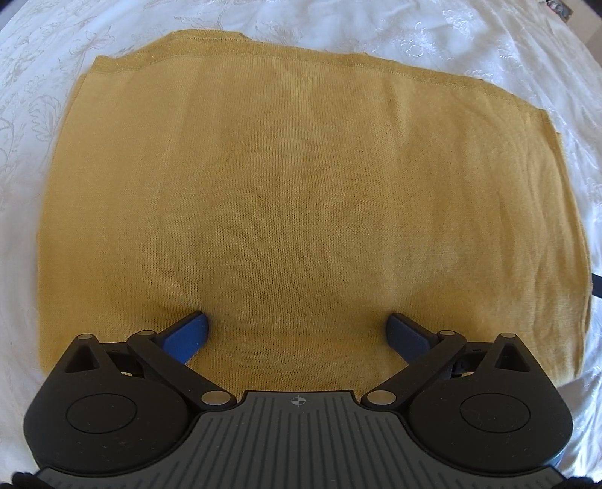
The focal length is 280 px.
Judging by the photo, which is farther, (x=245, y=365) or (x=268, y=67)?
(x=268, y=67)

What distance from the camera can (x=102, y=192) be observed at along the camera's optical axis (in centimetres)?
12.8

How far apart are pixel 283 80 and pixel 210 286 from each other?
0.415 feet

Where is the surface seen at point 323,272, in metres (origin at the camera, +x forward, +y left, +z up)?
(0.125, -0.011, -0.009)

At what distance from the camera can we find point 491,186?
0.458 feet

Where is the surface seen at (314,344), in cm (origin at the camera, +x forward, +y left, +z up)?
(11.9, -0.7, -4.1)

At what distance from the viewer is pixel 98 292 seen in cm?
12.0

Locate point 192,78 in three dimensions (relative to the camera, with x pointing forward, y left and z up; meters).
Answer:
(0.145, 0.068, 0.110)

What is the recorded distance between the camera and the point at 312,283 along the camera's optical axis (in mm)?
124

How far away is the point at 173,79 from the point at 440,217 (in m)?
0.182

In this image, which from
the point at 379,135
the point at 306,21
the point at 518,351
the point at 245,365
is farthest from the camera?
the point at 306,21

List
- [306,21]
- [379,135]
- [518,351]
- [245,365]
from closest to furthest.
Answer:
[518,351], [245,365], [379,135], [306,21]

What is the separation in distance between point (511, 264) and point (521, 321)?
0.036m

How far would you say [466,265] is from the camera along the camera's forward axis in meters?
0.129

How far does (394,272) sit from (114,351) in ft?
0.399

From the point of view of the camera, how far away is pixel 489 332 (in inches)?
4.86

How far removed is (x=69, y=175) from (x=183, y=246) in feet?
0.328

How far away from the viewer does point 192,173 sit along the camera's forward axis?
0.132 m

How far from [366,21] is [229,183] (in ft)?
0.650

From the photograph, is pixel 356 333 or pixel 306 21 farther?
pixel 306 21

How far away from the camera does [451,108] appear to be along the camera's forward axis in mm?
154

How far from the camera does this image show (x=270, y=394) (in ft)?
0.207
